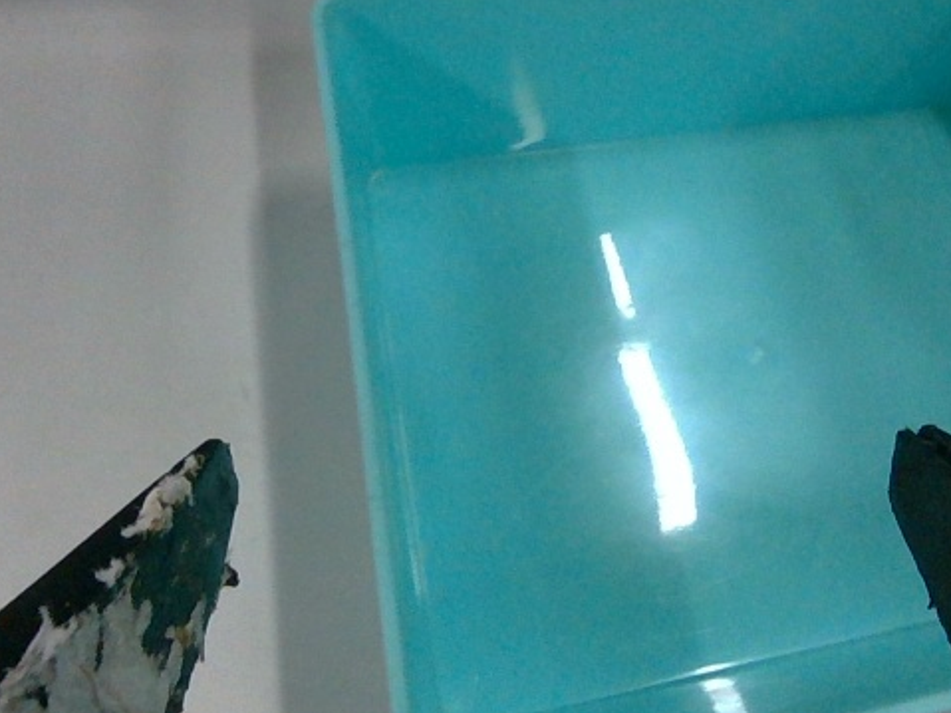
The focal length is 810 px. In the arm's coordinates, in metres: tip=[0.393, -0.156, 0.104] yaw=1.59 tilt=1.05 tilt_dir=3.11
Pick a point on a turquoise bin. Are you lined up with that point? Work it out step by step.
Turquoise bin: at (703, 366)
Spot straight below the gripper: (480, 632)
Gap right in the picture ≈ 0.090 m
Gap up in the picture ≈ 0.098 m
Picture right, in the arm's axes = (cos(yaw), sin(yaw)) = (cos(1.59), sin(1.59)) = (-0.019, 1.000)
Picture up, in the arm's axes = (-sin(yaw), cos(yaw)) = (-1.000, -0.019)
Move = gap right × picture right + gap up × picture up = 0.090 × (-0.019, 1.000) + 0.098 × (-1.000, -0.019) = (-0.100, 0.088) m
New position = tip + move = (0.393, -0.156) + (-0.100, 0.088) = (0.293, -0.068) m
Distance to move = √((-0.100)² + 0.088²) = 0.133 m
Lined up (within 0.02 m)? 0.133 ≥ 0.02, so no
